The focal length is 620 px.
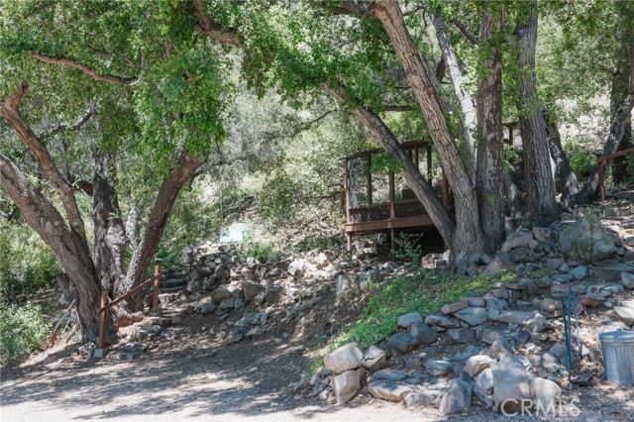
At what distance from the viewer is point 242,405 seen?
24.9ft

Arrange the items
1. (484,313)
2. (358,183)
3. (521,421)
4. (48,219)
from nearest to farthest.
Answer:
(521,421) → (484,313) → (48,219) → (358,183)

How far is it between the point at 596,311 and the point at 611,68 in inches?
405

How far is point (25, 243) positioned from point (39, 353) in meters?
8.33

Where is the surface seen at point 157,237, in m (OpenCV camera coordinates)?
(-3.54, 0.58, 13.70)

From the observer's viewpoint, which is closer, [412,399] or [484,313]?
[412,399]

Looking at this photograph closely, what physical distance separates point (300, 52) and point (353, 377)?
17.1 feet

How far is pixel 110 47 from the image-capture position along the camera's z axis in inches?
449

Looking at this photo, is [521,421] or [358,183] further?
[358,183]

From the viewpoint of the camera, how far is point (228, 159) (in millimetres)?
19625

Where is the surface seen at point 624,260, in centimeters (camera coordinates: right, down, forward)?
(442, 70, 891)

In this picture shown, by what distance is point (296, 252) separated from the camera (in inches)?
648

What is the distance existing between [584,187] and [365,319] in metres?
7.36

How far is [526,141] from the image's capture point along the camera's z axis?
38.9 feet

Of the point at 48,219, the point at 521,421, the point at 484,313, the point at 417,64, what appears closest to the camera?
the point at 521,421

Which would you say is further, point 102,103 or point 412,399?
point 102,103

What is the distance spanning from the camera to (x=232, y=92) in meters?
11.0

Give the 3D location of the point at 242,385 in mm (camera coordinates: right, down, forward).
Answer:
(-1082, 2529, 8961)

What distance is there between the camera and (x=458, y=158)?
10328mm

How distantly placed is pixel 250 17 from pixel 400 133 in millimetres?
7864

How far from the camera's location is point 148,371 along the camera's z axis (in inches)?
421

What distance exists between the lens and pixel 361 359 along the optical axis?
7.41m

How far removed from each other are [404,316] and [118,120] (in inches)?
306
